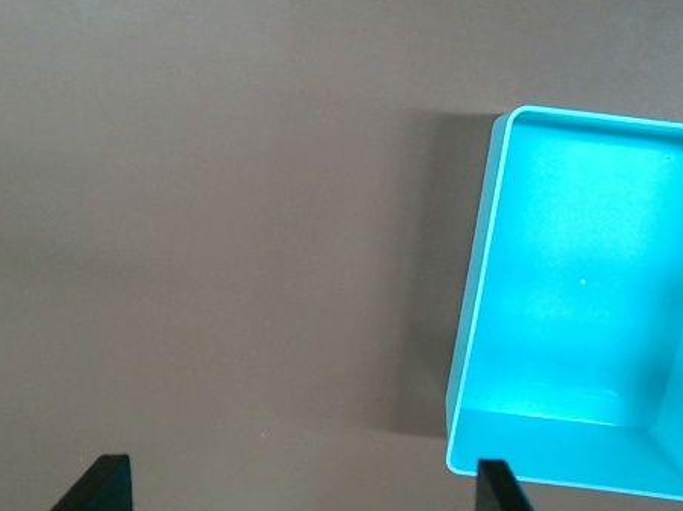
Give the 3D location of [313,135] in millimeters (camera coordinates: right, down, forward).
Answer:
(-26, -111, 545)

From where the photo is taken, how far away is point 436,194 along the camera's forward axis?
55.3 centimetres

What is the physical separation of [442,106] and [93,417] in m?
0.49

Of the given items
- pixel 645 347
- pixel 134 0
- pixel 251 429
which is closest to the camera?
pixel 134 0

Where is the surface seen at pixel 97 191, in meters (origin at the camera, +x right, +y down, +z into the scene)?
(-0.236, -0.062, 0.571)

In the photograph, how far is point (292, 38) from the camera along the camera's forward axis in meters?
0.52

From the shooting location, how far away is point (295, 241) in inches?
22.57

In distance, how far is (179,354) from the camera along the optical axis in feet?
2.01

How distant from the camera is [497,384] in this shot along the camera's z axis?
597 mm

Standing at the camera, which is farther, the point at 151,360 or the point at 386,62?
the point at 151,360

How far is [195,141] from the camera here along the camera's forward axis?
1.815ft

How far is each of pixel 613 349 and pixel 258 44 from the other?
450 millimetres

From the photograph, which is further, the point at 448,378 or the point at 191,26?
the point at 448,378

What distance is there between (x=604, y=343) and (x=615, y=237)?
0.11 meters

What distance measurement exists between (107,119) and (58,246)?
140 millimetres

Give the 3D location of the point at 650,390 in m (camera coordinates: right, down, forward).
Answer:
(0.314, 0.137, 0.588)

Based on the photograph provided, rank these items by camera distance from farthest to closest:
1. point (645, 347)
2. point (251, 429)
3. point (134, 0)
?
point (251, 429) > point (645, 347) > point (134, 0)

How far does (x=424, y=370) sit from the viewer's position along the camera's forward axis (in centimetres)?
60.1

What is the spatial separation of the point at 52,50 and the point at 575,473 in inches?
24.07

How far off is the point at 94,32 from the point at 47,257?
0.737 ft

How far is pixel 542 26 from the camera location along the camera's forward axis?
20.04 inches

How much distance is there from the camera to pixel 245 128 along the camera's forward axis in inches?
21.54

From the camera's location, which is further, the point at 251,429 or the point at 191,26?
the point at 251,429
